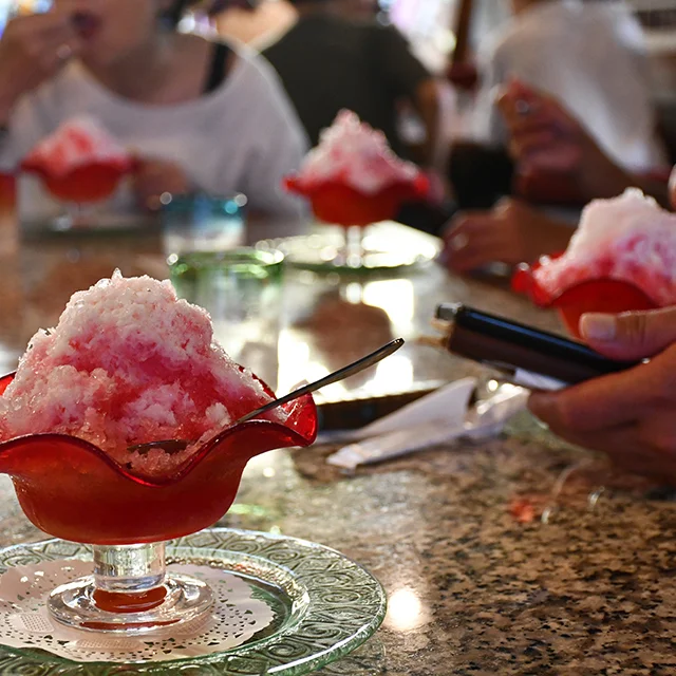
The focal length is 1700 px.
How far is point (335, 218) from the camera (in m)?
1.712
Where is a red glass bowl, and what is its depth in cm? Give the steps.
Position in the image: (583, 297)
Edges: (513, 289), (658, 305)
Span in pixels = √((658 − 513)² + (305 − 289)²) = 146 px
Actual span ≈ 9.1 cm
Distance from the camera = focal length × actual span ÷ span in pixels = 1700 × 9.1 ÷ 146 = 106.0 cm
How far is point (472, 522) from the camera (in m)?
0.906
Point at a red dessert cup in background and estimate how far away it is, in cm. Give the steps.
Position in the image: (357, 209)
Edges: (315, 214), (427, 196)
Span in pixels = √((427 − 315)² + (214 − 196)²) = 113 px
Actual span ≈ 11.4 cm
Distance from the camera = focal length × actual span ÷ span in pixels = 1700 × 11.4 ÷ 113 = 171.5 cm
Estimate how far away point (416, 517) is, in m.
0.914
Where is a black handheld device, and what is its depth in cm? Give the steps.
Position in the image: (523, 350)
Edges: (436, 318), (637, 364)
Span in pixels = √((637 − 436)² + (364 − 318)²) = 206 px
Actual span ≈ 11.1 cm
Distance from the camera = focal length × actual span ÷ span in pixels = 1700 × 11.1 ÷ 206 = 91.6 cm
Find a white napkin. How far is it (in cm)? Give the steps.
Position in the image: (433, 423)
Edges: (327, 458), (528, 393)
Span in pixels = √((528 − 327)² + (458 − 393)²) = 211 px
Actual span ≈ 12.8 cm
Distance from the camera = focal length × actual span ÷ span in pixels = 1700 × 12.8 ÷ 211 = 103.1 cm
